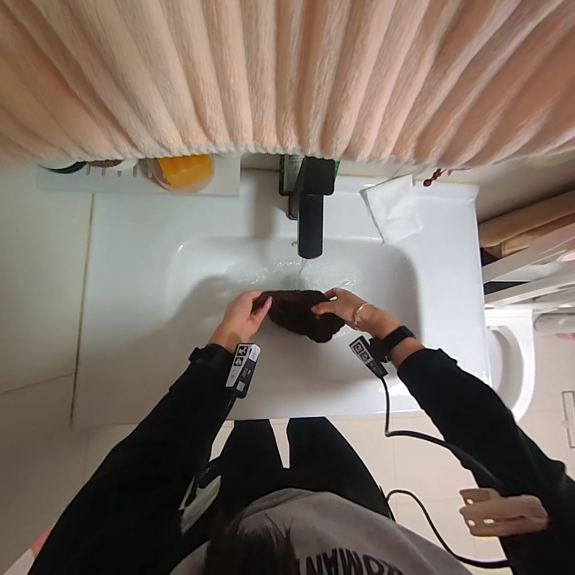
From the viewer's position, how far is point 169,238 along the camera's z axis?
48.8 centimetres

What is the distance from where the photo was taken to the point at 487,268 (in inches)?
31.55

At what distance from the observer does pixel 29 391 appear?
1.179ft

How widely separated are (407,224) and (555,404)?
169.3cm

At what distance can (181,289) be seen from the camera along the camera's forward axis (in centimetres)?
51.0

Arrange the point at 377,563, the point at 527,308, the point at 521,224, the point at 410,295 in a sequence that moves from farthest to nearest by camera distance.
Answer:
the point at 527,308 → the point at 521,224 → the point at 410,295 → the point at 377,563

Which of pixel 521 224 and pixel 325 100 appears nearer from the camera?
pixel 325 100

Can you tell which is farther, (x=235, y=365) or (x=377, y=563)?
(x=235, y=365)

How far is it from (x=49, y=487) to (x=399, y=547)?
47.7cm

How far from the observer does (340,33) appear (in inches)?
4.00

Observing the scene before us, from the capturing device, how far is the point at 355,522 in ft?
0.793

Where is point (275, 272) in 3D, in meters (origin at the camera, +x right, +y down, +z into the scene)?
(-0.030, -0.038, 0.631)

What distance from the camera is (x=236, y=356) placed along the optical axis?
1.177 ft

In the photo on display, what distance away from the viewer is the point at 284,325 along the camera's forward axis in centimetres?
58.9

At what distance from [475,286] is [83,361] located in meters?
0.778

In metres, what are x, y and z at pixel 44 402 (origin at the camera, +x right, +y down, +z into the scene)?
(-0.362, 0.171, 0.381)

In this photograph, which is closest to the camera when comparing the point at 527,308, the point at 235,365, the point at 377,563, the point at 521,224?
the point at 377,563

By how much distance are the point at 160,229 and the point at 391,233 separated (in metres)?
0.470

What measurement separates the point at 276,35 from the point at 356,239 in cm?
49.5

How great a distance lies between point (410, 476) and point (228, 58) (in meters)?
0.628

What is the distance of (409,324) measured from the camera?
55.4cm

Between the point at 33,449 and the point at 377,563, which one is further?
the point at 33,449

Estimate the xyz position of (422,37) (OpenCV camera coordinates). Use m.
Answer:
(0.056, -0.104, 0.107)
